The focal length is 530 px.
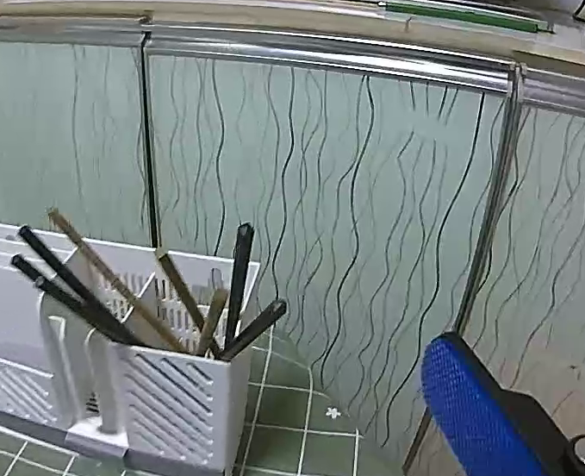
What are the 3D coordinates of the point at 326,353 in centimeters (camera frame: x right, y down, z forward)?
(5.1, 16.8, 76.0)

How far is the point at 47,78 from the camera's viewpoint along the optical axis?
0.69m

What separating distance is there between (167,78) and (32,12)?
0.811 feet

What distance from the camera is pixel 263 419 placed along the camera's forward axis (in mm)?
478

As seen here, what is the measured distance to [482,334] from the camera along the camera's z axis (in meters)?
0.64

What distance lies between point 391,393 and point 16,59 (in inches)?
29.82

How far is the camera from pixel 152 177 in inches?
28.18

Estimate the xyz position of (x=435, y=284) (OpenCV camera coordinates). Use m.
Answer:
(0.179, 0.058, 0.642)

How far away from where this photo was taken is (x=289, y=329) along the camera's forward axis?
0.76 meters

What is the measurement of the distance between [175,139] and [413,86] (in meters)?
0.32

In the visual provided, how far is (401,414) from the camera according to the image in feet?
2.51

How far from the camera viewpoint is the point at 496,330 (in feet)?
2.06

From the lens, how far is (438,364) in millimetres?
114

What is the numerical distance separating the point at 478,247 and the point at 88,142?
0.55m

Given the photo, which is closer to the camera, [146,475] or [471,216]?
[146,475]

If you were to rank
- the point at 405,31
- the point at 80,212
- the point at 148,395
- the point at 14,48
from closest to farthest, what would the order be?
the point at 148,395 < the point at 405,31 < the point at 14,48 < the point at 80,212

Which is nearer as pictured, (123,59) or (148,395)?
(148,395)

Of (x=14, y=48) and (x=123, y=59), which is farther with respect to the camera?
(x=14, y=48)

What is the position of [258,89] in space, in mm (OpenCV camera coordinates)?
(-37, -173, 601)

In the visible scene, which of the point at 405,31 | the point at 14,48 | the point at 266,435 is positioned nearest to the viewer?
the point at 266,435

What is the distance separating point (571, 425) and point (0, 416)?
716mm

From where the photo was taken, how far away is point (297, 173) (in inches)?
25.09

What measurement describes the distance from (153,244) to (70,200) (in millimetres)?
164
